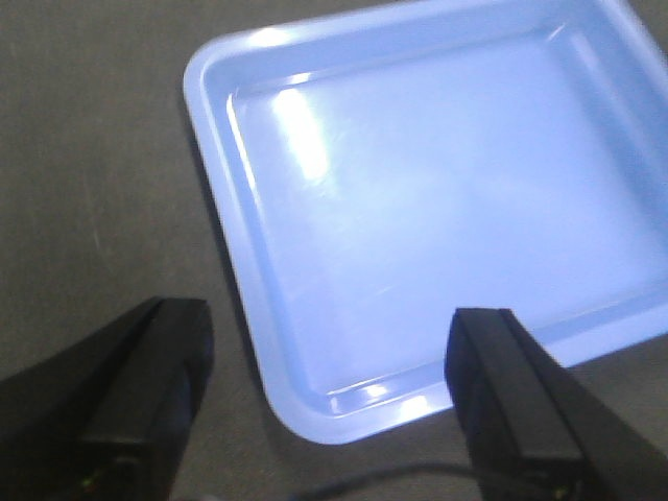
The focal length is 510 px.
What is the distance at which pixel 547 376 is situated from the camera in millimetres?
88

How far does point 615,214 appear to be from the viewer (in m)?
0.348

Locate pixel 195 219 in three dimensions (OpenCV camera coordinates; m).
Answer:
(-0.081, -0.006, 0.328)

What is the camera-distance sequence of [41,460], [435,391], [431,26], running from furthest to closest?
[431,26] → [435,391] → [41,460]

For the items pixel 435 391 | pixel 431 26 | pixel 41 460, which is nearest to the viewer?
pixel 41 460

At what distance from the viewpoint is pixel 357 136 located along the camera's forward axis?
1.179ft

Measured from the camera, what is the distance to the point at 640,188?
35.7cm

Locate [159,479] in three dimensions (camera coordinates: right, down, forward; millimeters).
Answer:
(-26, 39, 81)

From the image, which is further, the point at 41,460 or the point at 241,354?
the point at 241,354

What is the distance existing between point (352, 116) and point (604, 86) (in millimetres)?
186

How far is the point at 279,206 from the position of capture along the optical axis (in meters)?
0.335

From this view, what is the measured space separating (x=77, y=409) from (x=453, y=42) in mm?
369

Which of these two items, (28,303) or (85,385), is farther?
(28,303)

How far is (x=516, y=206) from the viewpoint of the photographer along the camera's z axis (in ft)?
1.125

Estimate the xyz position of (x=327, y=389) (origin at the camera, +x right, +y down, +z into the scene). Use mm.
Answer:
(2, 90, 287)

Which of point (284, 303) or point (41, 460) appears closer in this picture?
point (41, 460)

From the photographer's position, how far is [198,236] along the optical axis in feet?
1.063

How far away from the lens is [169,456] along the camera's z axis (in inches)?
3.37

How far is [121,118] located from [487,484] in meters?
0.336

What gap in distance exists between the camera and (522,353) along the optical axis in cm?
9.3

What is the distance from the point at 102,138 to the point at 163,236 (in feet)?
0.277

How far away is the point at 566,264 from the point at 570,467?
28.8 cm

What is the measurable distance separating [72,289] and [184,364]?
9.86 inches
